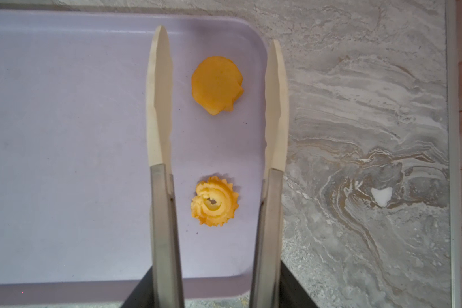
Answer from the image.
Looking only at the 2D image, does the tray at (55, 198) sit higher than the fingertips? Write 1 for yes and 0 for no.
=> 1
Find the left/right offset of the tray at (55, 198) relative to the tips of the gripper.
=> left by 148 mm
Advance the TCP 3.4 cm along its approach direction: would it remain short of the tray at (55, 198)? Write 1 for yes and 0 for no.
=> 1
